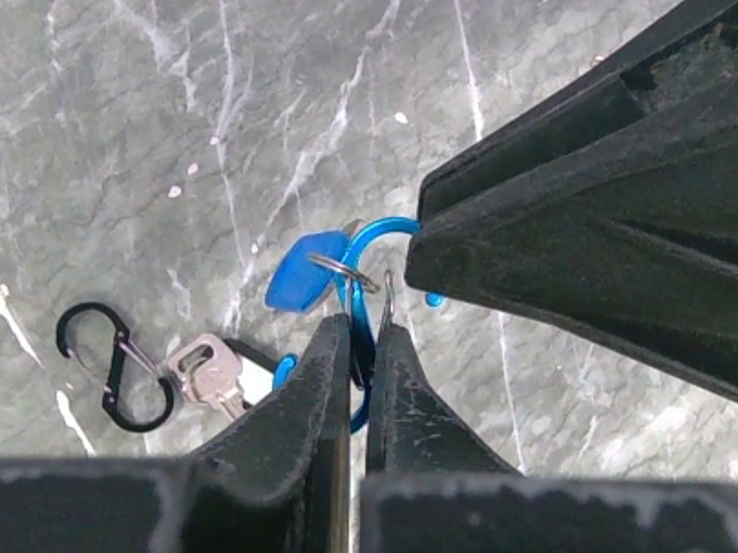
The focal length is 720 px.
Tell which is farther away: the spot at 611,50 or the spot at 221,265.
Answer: the spot at 611,50
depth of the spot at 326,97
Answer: 281 mm
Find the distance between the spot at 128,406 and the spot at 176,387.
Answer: 17 mm
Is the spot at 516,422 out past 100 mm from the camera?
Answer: yep
